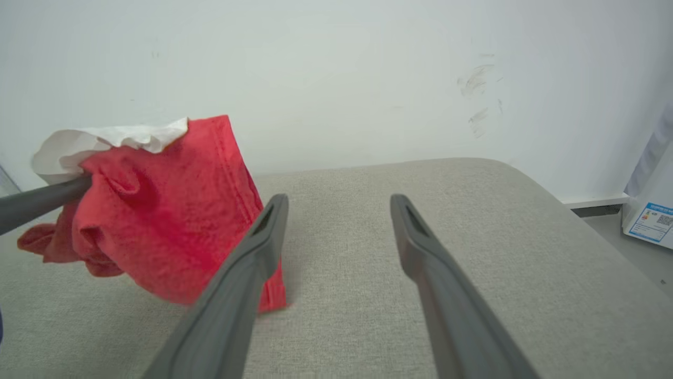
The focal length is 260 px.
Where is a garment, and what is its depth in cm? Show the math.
Position in the image: (168, 210)
Edges: (101, 276), (228, 122)
Size in pixels = sqrt((228 - 101)**2 + (276 - 122)**2) = 200 px
Actual size ~ 16.1 cm
Distance from the camera = focal length * actual size / size in pixels = 260 * 16.1 / 200 = 20.9 cm
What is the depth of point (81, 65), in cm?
58.3
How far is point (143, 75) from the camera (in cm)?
59.5
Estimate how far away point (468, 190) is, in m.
0.400
